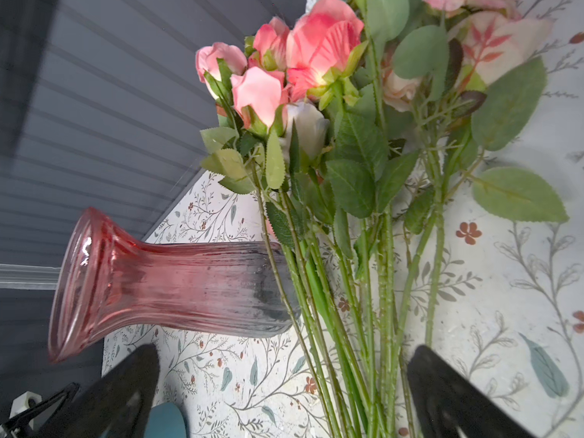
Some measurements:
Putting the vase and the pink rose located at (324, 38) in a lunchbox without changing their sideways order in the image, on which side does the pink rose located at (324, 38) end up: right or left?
right
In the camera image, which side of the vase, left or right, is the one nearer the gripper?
right
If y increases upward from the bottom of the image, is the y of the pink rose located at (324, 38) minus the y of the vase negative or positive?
positive
